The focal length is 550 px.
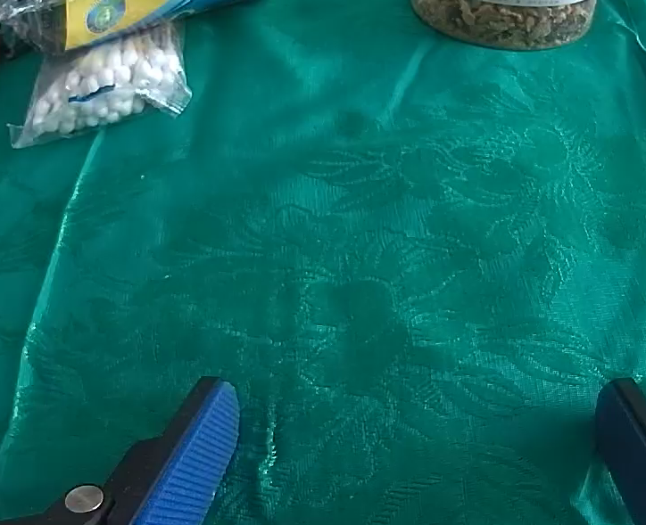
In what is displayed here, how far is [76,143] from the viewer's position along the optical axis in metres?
0.197

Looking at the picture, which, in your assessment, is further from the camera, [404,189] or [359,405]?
[404,189]

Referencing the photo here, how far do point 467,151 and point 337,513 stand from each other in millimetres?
111

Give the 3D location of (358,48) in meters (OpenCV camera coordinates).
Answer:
(0.012, -0.084, 0.206)

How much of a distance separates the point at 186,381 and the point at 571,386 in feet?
0.298

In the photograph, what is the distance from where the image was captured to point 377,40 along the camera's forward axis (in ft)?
0.680

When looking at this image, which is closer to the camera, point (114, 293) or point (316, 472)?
point (316, 472)

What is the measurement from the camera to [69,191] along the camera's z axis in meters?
0.180

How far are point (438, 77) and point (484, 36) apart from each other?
0.030m

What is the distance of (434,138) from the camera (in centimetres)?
16.8

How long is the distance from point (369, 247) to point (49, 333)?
0.312ft

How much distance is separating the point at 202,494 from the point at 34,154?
0.162m

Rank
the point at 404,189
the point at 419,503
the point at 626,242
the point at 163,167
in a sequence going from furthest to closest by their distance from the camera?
the point at 163,167 > the point at 404,189 > the point at 626,242 > the point at 419,503

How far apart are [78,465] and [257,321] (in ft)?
0.194

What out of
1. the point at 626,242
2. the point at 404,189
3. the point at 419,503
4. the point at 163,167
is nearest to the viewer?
the point at 419,503

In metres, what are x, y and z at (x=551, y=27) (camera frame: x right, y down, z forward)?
(0.086, -0.091, 0.186)

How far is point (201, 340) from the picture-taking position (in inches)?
5.38

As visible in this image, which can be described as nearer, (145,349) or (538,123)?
(145,349)

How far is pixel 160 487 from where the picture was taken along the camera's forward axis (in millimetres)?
80

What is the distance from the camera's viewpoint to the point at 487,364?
122 millimetres

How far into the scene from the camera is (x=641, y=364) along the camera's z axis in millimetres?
114

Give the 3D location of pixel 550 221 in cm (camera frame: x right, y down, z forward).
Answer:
(6.2, -1.1, 14.3)

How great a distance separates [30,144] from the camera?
19.7 cm
